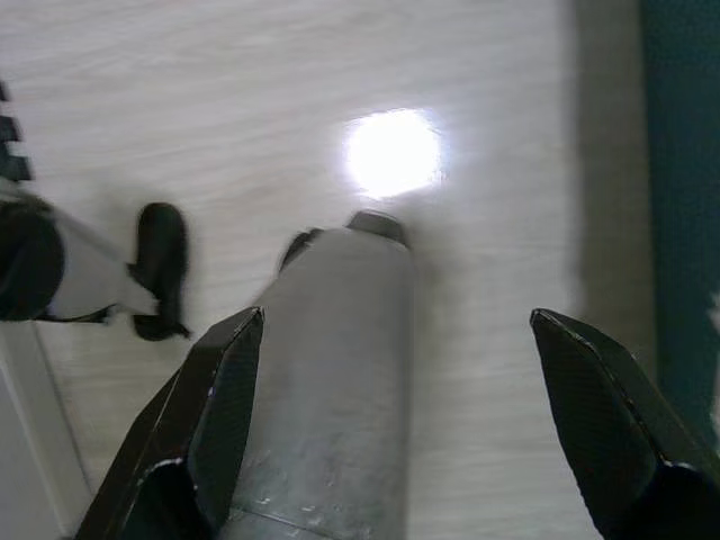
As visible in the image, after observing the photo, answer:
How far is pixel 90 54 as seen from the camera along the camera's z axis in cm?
59.0

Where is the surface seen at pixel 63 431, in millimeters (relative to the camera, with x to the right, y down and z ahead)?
(-442, 242, 697)

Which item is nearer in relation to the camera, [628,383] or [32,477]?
[628,383]

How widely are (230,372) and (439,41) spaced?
1.875ft

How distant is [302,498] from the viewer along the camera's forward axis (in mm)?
105

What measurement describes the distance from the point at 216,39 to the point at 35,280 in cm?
38.7

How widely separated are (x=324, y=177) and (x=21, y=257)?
35.6cm

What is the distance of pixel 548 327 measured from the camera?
0.103 meters

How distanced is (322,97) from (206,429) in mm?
562

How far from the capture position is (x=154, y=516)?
0.065 m

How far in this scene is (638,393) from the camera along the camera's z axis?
0.075 meters

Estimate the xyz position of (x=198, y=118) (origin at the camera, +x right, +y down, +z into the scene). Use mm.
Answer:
(-207, -195, 596)

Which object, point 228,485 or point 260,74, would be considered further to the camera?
point 260,74

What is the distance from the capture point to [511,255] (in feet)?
1.967

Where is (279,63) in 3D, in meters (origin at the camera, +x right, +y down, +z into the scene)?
(-0.098, -0.256, 0.573)

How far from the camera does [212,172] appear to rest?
1.998 ft

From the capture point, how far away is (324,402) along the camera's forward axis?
0.419 feet

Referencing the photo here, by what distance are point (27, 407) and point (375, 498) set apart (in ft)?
2.390

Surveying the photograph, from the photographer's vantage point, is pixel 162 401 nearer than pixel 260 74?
Yes

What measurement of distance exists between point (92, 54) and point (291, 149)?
0.280 m

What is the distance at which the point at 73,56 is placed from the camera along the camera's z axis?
59.2 centimetres
